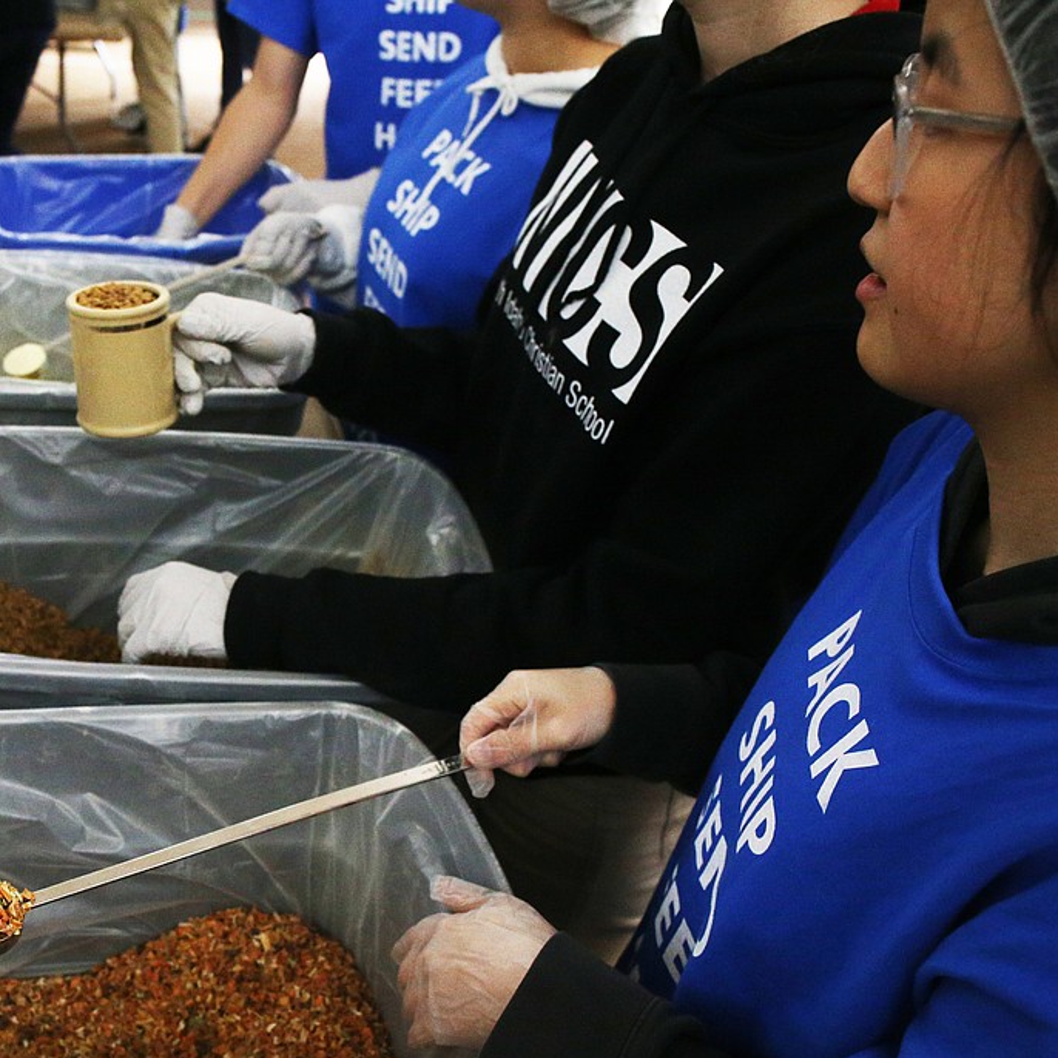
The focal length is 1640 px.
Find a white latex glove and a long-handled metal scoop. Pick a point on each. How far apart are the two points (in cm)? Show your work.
White latex glove: pixel (466, 961), depth ≈ 87.3 cm
Long-handled metal scoop: pixel (224, 839), depth ≈ 94.9 cm
Difference across the image ≈ 14.4 cm
Depth difference = 94.9 - 87.3 = 7.6 cm
Distance = sqrt(difference across the image^2 + depth difference^2) = sqrt(14.4^2 + 7.6^2) = 16.3 cm
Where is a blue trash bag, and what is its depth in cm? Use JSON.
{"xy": [101, 204], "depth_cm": 207.7}
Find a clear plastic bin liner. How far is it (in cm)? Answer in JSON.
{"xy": [105, 542], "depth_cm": 138.9}
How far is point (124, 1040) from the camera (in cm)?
105.1
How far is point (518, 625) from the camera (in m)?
1.102
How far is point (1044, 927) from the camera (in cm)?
67.8
